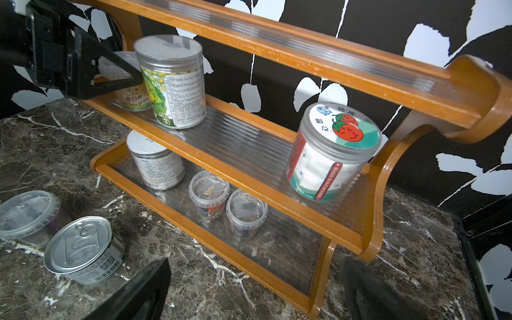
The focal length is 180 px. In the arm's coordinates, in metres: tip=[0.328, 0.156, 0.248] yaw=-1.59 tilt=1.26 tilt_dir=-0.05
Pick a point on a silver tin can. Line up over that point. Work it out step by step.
Silver tin can: pixel (86, 251)
Where the gripper would land: below the image
Gap right in the image ≈ -0.213 m
Gap up in the image ≈ 0.062 m
Image right, in the arm's axes = (cos(yaw), sin(yaw)) = (cos(-1.59), sin(-1.59)) = (-0.019, -1.000)
Image up, in the arm's axes = (-sin(yaw), cos(yaw)) = (1.000, -0.019)
Move = gap right × image right + gap up × image up = -0.213 × (-0.019, -1.000) + 0.062 × (1.000, -0.019) = (0.066, 0.212) m
New position = tip + move = (0.328, 0.156) + (0.066, 0.212) = (0.394, 0.368) m
Length of the move = √(0.066² + 0.212²) = 0.222 m
Already lined up (within 0.02 m)? 0.222 ≥ 0.02, so no
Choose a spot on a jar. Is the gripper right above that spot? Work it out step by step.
Jar: pixel (336, 142)
Where the gripper would land: below the image
Gap right in the image ≈ 0.078 m
Gap up in the image ≈ 0.105 m
Image right, in the arm's axes = (cos(yaw), sin(yaw)) = (cos(-1.59), sin(-1.59)) = (-0.019, -1.000)
Image up, in the arm's axes = (-sin(yaw), cos(yaw)) = (1.000, -0.019)
Move = gap right × image right + gap up × image up = 0.078 × (-0.019, -1.000) + 0.105 × (1.000, -0.019) = (0.104, -0.080) m
New position = tip + move = (0.328, 0.156) + (0.104, -0.080) = (0.432, 0.076) m
Length of the move = √(0.104² + (-0.080)²) = 0.131 m
Lined up (within 0.02 m)? 0.131 ≥ 0.02, so no
